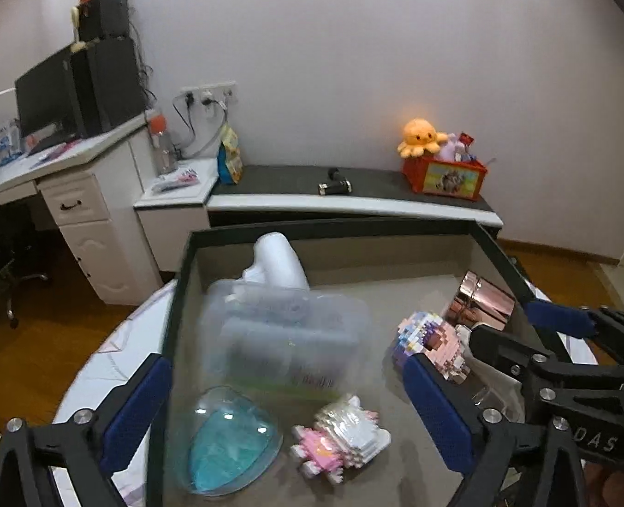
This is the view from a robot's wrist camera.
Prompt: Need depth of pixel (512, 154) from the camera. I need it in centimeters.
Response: About 115 cm.

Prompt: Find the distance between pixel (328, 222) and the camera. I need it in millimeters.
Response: About 242 mm.

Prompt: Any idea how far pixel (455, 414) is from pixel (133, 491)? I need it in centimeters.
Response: About 19 cm.

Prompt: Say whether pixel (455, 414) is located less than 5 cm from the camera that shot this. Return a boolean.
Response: False

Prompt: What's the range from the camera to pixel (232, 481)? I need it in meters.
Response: About 0.12 m.

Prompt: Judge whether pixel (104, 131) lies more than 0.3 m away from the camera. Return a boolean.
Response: True

